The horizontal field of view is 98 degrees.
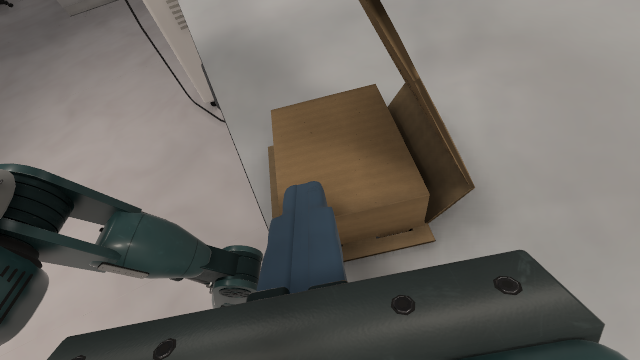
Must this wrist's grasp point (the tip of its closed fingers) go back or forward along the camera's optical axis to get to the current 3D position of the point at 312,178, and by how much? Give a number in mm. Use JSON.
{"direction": "forward", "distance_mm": 18}

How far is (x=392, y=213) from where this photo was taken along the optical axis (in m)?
0.16

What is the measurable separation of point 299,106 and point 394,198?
107 millimetres

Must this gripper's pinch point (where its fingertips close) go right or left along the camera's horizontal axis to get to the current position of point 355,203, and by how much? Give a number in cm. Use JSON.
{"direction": "right", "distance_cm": 2.7}

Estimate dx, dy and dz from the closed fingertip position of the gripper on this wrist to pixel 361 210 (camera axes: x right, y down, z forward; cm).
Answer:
(3.0, 0.6, 0.1)

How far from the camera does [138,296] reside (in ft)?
3.77

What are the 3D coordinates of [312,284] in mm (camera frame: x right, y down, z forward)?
(-2, 31, 82)

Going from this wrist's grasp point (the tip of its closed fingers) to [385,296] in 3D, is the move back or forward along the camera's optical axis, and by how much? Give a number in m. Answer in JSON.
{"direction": "back", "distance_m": 0.094}

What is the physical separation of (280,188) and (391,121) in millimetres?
87

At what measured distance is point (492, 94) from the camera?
0.24m

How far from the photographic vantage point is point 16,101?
7.823ft

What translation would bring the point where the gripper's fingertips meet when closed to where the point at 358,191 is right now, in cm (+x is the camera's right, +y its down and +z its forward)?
(2.9, -0.4, 0.7)

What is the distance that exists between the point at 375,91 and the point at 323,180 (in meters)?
0.09

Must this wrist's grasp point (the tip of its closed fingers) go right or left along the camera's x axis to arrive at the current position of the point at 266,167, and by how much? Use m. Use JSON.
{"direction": "left", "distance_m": 0.038}

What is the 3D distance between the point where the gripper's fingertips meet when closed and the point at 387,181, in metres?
0.05

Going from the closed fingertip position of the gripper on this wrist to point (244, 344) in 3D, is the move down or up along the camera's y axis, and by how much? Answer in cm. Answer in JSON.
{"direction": "down", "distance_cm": 2.2}

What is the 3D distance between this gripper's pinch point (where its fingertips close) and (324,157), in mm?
38

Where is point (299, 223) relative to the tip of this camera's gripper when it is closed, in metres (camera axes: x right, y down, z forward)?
(-0.001, 0.007, -0.038)

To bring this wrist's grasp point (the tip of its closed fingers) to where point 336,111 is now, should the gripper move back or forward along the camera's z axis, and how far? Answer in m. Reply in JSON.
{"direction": "forward", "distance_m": 0.051}

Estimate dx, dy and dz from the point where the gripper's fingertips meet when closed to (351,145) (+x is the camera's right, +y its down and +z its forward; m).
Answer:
(0.028, -0.033, 0.029)
